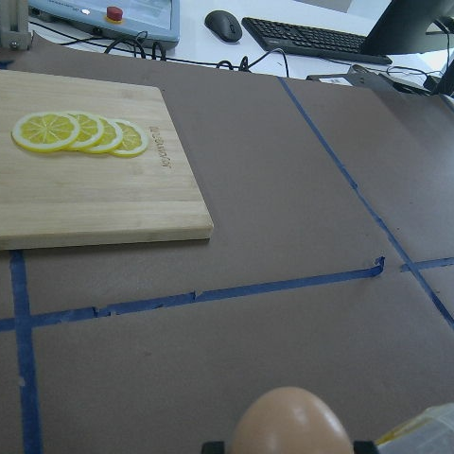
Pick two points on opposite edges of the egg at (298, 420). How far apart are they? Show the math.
Physical size ≈ 3.8 cm
Endpoints: (239, 420), (339, 420)
Size in pixels = 339 − 239 = 100 px
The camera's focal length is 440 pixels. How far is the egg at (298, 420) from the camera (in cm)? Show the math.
Distance from the camera = focal length × physical size ÷ size in pixels = 440 × 3.8 ÷ 100 = 16.7 cm
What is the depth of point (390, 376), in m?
0.389
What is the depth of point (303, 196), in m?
0.527
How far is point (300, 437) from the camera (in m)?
0.154
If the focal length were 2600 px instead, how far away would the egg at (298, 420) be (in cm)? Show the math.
Distance from the camera = focal length × physical size ÷ size in pixels = 2600 × 3.8 ÷ 100 = 98.8 cm
